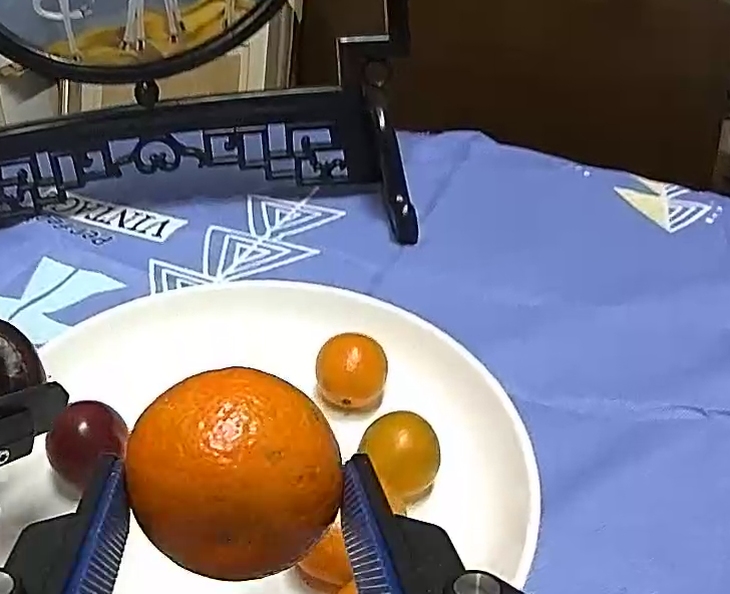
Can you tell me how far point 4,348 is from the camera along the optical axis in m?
0.175

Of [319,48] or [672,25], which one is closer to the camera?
[672,25]

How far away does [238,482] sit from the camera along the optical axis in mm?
103

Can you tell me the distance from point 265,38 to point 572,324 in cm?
97.9

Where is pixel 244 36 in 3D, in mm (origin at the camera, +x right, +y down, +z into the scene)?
(-82, -192, 419)

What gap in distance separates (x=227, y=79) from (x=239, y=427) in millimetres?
1235

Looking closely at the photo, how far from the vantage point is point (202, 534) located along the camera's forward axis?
4.00 inches

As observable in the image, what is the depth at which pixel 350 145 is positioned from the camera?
490 millimetres

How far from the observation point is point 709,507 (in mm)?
254

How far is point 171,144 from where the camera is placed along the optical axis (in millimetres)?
462

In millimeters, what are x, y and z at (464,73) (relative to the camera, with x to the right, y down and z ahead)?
(199, -413, 1098)

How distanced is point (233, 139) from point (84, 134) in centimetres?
12.0

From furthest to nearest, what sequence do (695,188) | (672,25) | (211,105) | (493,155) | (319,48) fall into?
1. (319,48)
2. (695,188)
3. (672,25)
4. (493,155)
5. (211,105)

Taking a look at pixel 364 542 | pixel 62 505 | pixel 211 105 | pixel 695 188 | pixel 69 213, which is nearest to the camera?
pixel 364 542

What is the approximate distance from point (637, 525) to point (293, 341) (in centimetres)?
20.4

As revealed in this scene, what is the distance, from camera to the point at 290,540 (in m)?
0.107

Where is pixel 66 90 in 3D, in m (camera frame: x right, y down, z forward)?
(-0.719, -0.524, 1.343)

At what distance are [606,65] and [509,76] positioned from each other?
0.184m

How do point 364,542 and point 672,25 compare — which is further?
point 672,25

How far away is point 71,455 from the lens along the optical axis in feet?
0.776

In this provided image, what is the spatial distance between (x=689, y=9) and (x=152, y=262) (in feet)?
3.148

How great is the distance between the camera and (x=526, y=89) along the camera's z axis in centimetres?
106.5

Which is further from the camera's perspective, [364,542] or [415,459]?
[415,459]
